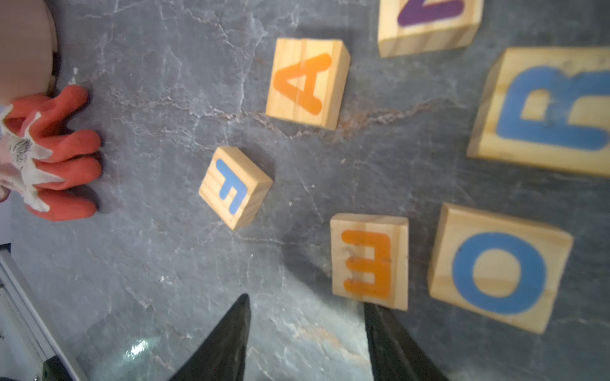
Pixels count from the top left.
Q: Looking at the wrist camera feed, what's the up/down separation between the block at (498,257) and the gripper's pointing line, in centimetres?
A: up 4.0 cm
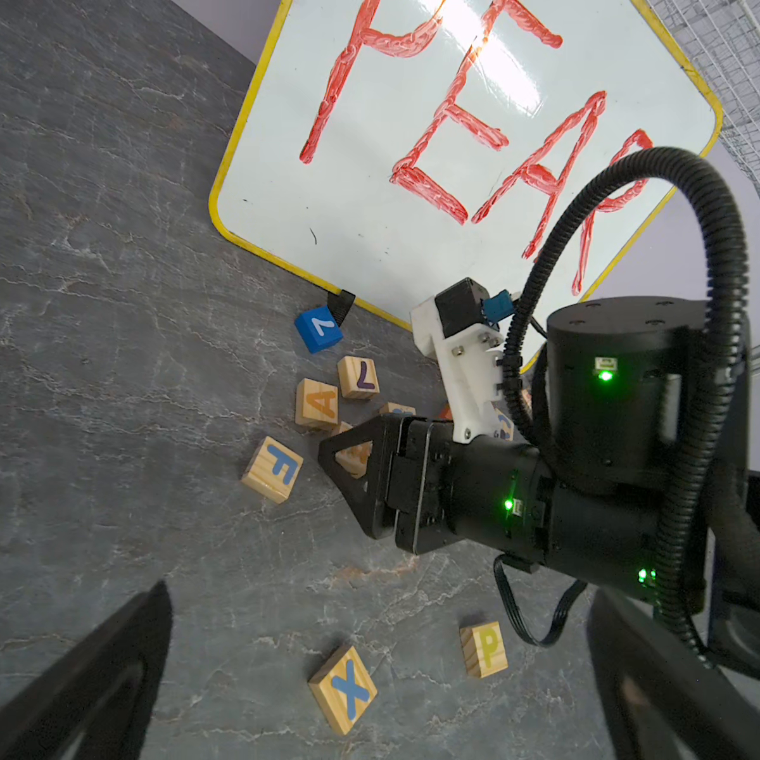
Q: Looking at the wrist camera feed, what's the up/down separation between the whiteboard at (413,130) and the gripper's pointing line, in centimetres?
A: up 9.6 cm
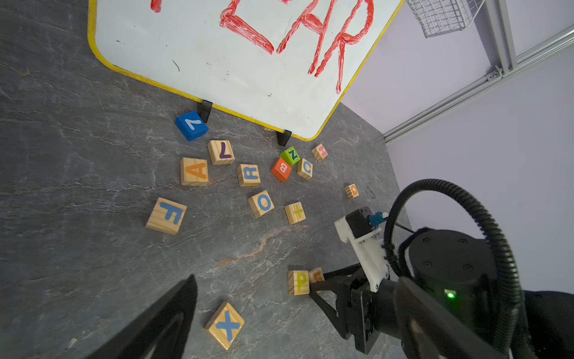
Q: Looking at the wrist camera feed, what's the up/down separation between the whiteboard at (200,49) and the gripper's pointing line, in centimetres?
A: up 10.8 cm
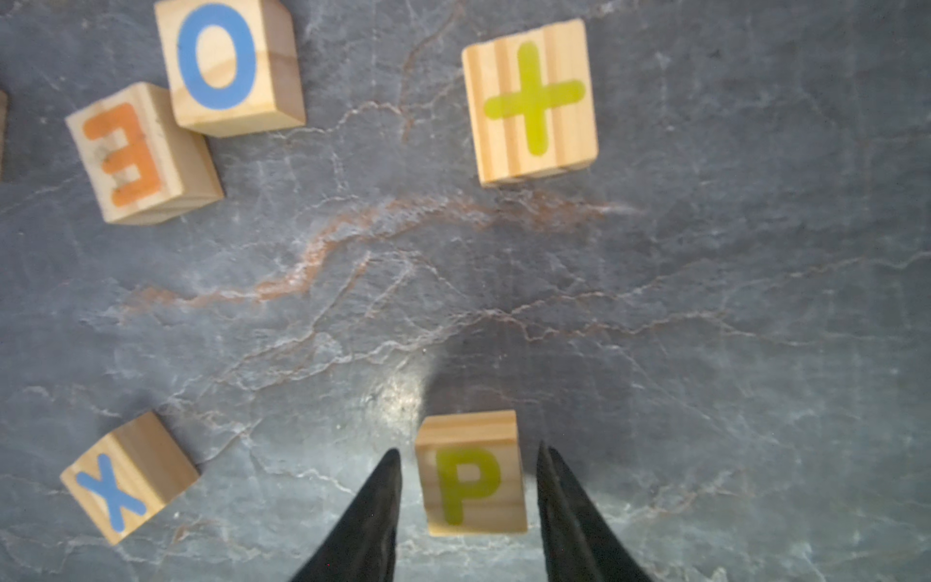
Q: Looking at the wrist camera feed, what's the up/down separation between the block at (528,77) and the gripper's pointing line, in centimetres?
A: up 9.4 cm
